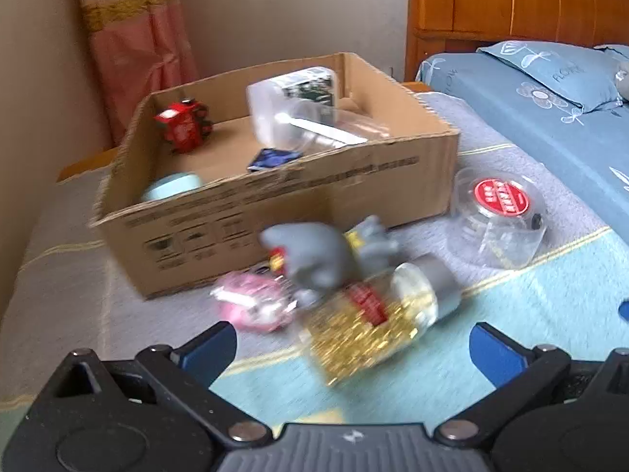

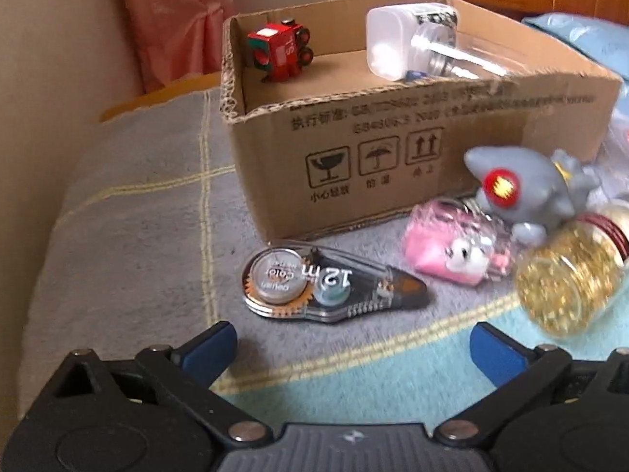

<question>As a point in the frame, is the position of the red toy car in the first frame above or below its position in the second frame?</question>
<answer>below</answer>
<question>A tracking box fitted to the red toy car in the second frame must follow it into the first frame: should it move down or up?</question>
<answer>down</answer>
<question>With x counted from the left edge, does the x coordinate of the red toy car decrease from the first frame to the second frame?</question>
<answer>no</answer>
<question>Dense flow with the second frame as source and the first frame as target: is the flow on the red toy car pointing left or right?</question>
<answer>left</answer>
